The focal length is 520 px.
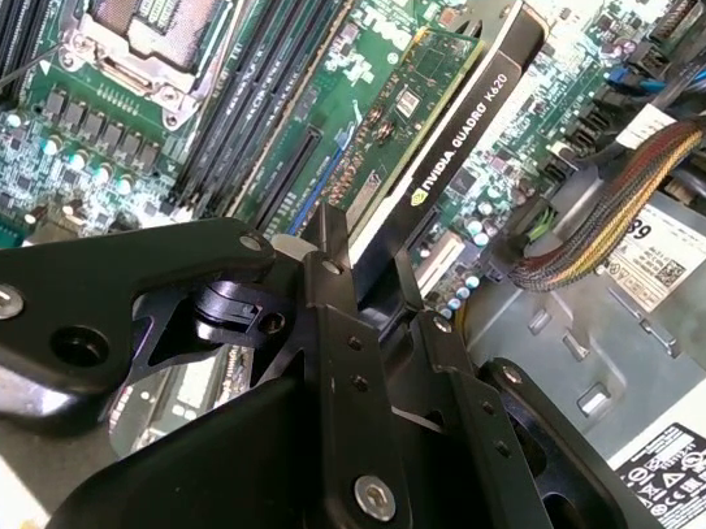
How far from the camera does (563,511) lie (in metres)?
0.096

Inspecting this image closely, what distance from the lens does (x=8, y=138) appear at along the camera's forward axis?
0.267 metres

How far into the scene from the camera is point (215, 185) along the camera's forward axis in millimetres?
284

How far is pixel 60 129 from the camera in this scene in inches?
10.52

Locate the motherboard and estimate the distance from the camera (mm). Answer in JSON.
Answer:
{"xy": [77, 152], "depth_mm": 269}

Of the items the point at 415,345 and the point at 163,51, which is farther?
the point at 163,51

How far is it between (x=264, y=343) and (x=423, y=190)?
55 millimetres

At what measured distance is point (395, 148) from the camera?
136mm

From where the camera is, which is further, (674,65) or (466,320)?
(466,320)

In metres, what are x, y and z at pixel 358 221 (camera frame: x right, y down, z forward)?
(0.001, -0.011, 0.137)

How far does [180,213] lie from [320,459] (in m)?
0.234

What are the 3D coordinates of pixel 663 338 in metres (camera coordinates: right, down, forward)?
(0.123, 0.029, 0.206)

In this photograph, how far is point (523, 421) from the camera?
11.0 cm

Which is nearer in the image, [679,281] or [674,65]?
[679,281]

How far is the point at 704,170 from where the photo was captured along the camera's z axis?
286 mm

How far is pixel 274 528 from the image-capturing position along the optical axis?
0.199 feet

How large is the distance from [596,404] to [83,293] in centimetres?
20.9

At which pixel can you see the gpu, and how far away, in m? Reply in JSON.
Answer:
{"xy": [441, 113], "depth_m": 0.124}

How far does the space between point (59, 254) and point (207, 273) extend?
0.083ft
